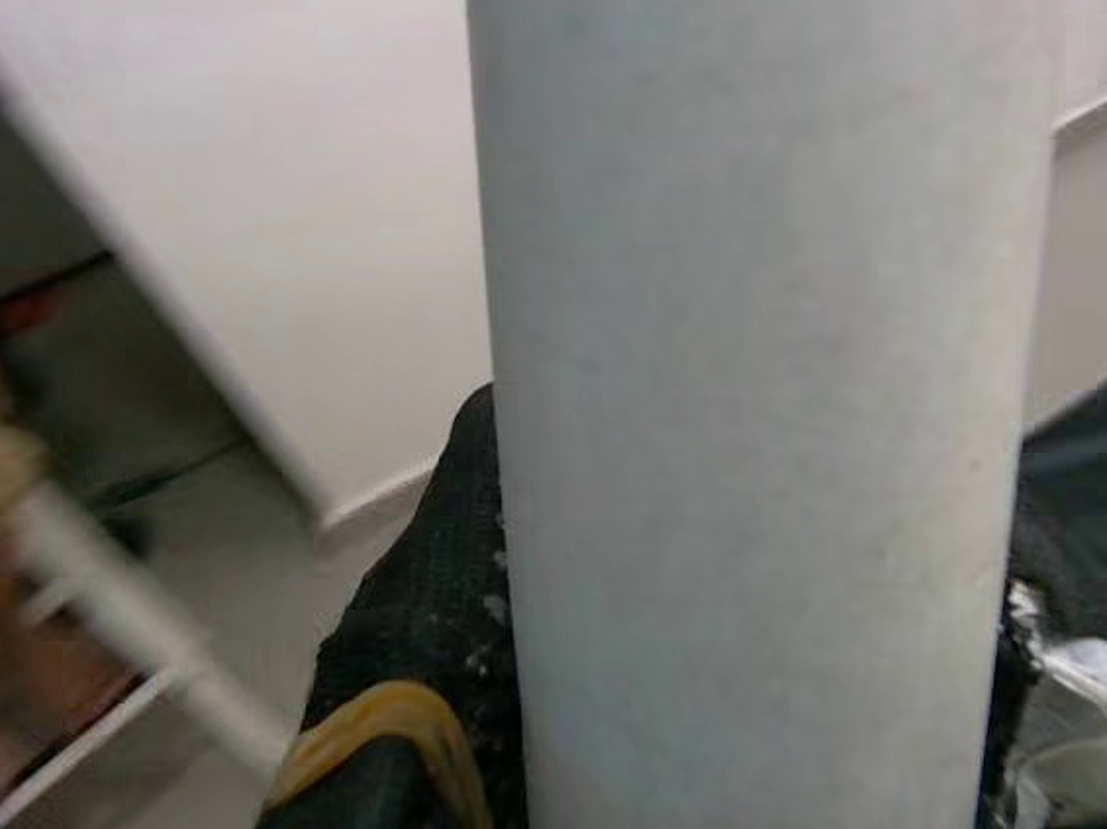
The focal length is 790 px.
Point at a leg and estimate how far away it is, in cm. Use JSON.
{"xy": [767, 359], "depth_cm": 5.1}
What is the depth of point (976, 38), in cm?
4.8
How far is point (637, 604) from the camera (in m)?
0.05
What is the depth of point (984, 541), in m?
0.06
